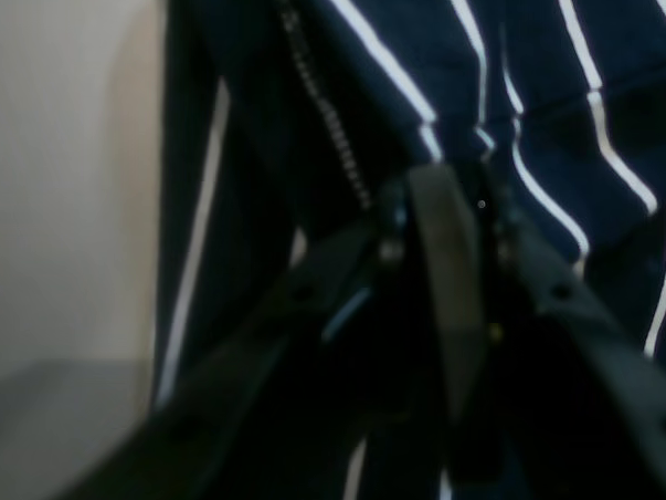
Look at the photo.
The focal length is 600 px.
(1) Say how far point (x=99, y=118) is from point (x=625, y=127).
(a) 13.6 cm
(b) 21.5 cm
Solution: a
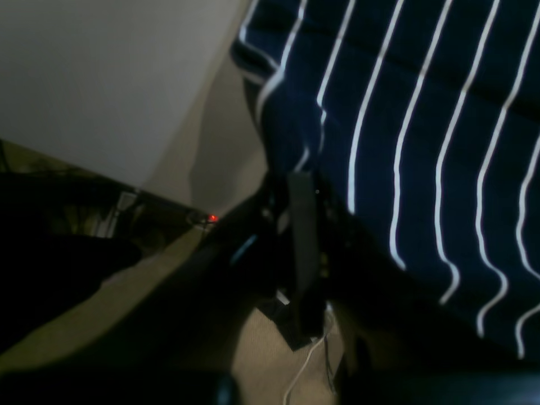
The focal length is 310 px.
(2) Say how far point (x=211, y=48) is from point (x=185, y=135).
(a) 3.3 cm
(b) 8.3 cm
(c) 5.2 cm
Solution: c
